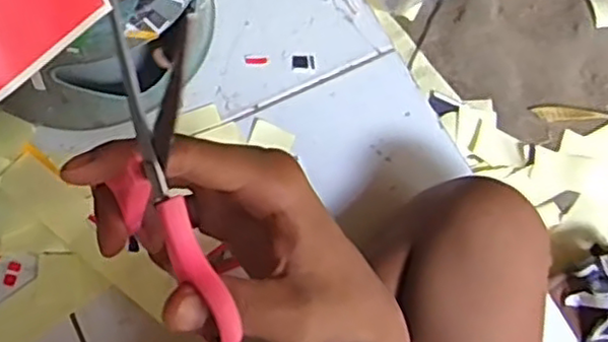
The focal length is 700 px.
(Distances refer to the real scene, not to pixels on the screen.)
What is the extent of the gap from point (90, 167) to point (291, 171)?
87mm

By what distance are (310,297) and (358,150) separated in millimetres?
415

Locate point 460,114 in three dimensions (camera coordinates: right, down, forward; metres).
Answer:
(0.175, -0.066, 0.831)

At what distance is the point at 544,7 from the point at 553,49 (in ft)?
0.188

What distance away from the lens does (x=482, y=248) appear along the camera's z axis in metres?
0.566

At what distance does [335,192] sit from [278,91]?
115 millimetres

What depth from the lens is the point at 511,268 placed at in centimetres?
56.6

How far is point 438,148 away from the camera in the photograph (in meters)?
0.704

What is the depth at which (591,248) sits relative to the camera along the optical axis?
0.807m

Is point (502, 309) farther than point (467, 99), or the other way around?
point (467, 99)

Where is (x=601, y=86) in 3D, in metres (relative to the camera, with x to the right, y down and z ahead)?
(0.341, -0.100, 0.865)

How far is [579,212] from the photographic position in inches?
32.11

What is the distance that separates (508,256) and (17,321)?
0.413 metres

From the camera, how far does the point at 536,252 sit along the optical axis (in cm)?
57.8

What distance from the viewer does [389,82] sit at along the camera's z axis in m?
0.719

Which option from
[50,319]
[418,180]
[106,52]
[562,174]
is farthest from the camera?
[562,174]

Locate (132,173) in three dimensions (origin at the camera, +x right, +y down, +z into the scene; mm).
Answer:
(-64, 1, 252)

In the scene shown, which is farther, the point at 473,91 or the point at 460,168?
the point at 473,91

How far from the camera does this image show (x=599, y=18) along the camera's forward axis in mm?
883

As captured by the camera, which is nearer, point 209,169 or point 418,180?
point 209,169

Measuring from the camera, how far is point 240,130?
67.4 cm

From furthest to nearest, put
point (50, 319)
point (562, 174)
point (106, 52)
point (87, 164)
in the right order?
1. point (562, 174)
2. point (50, 319)
3. point (106, 52)
4. point (87, 164)

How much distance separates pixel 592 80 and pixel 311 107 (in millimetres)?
369
